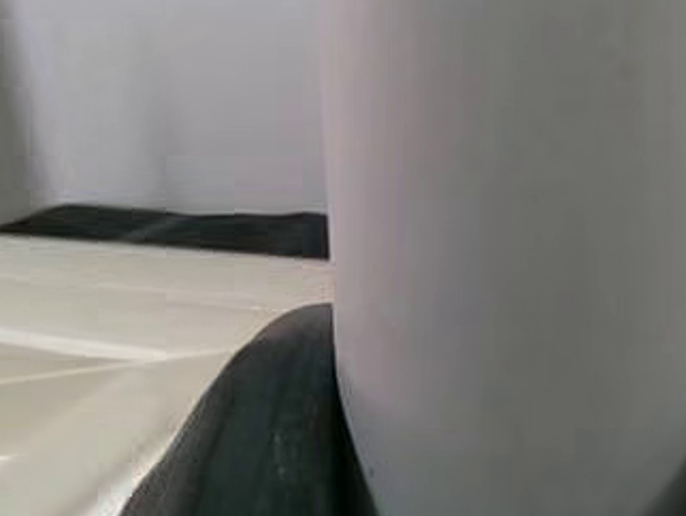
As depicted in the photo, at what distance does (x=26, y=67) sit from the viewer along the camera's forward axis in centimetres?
85.1

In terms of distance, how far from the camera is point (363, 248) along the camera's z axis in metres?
0.066

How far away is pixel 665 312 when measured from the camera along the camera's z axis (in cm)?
6.0

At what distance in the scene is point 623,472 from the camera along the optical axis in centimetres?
6.3

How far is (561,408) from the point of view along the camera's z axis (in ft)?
0.201

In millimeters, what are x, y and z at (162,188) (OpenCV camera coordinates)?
(-161, -63, 810)

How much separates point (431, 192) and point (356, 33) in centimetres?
1.3

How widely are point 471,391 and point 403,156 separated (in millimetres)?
18

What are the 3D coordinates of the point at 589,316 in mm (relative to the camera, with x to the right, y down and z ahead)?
(17, 4, 59)

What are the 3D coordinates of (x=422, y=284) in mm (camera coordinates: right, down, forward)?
(6, 2, 63)

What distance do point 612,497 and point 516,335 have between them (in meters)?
0.015

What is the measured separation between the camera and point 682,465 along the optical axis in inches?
2.57

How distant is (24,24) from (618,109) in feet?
2.853

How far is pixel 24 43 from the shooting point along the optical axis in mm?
846

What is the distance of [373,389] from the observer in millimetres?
68

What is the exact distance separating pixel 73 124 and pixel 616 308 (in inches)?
32.98

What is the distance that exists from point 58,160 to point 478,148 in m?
0.855

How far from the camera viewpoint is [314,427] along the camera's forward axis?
2.66 inches
